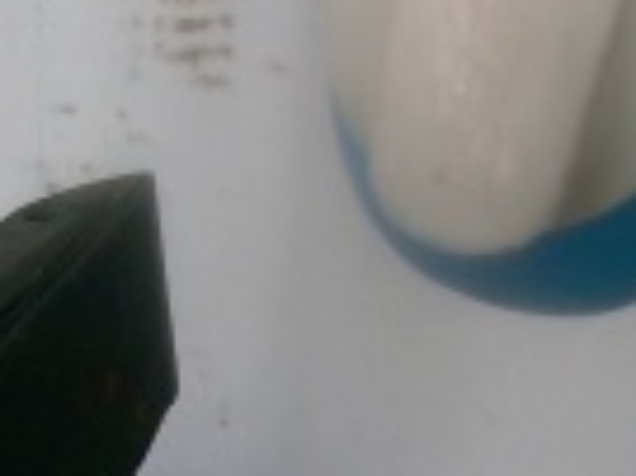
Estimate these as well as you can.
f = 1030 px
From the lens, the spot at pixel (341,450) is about 16.8 inches away.
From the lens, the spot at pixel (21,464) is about 3.1 inches away.
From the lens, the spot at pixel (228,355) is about 16.8 inches away.
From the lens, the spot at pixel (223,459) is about 17.2 inches away.
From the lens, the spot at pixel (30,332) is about 3.1 inches away.
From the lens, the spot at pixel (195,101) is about 15.9 inches away.
